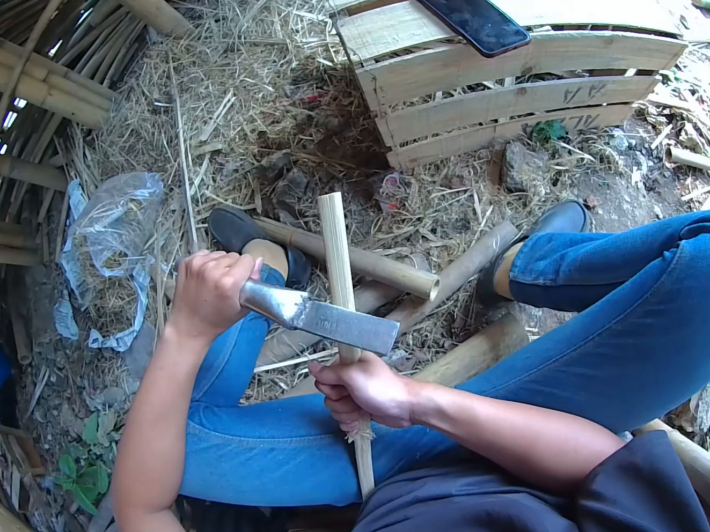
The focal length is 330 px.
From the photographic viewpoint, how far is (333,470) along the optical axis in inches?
14.27

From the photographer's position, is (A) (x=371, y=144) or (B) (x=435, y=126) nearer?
(B) (x=435, y=126)

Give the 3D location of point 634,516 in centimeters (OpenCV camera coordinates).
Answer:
(18.4, 16.1, 10.6)

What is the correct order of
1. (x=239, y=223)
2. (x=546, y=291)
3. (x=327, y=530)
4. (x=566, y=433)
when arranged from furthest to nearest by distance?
(x=239, y=223)
(x=327, y=530)
(x=546, y=291)
(x=566, y=433)

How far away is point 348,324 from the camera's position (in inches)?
11.88

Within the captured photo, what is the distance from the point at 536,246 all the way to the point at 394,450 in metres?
0.36

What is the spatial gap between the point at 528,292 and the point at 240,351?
451 mm

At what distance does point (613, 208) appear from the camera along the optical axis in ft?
1.83

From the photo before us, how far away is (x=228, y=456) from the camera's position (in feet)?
1.08

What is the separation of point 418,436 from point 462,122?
0.50 metres

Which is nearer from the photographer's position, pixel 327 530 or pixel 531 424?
pixel 531 424

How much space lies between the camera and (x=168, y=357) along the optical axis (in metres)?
0.29

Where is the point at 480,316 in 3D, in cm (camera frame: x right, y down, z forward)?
(23.9, 9.4, 59.1)

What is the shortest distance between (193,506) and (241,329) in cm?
53.0

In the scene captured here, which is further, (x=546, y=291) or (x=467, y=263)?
(x=467, y=263)

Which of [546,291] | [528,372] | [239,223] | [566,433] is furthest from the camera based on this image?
[239,223]

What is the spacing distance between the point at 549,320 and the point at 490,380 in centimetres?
27.4

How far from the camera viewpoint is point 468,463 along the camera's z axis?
0.31 metres

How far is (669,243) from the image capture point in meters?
0.22

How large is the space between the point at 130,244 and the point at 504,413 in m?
0.92

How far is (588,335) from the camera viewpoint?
0.27 m

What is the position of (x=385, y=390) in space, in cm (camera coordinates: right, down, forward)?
(2.8, 11.6, 29.3)

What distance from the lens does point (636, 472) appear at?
0.14 meters
